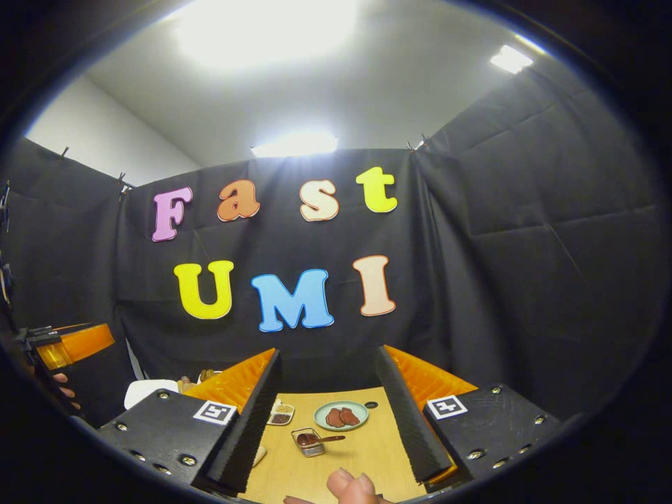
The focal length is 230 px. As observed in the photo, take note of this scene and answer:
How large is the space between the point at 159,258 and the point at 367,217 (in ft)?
3.655

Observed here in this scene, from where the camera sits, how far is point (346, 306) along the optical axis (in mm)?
959

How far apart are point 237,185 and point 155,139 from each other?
2.126 meters

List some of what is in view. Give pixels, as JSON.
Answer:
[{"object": "wooden table", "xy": [358, 451]}, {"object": "spoon", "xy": [309, 441]}]

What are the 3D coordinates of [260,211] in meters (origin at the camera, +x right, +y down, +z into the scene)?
(-0.364, -0.224, 1.035)

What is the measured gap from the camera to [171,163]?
2.169 meters

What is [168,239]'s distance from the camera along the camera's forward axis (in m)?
0.939

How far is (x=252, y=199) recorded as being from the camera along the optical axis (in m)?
1.040

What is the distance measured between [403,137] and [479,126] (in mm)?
2344

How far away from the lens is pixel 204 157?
261.4 centimetres

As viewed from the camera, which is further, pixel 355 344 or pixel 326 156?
pixel 326 156

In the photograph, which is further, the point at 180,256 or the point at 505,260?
the point at 180,256

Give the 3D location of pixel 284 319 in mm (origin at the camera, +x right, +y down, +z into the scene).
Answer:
(-224, 336, 928)

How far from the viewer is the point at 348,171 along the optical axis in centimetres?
115.1

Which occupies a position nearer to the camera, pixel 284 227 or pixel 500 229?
pixel 500 229

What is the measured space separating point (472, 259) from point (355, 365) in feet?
2.350

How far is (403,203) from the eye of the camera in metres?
1.102

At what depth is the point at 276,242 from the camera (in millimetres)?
1000
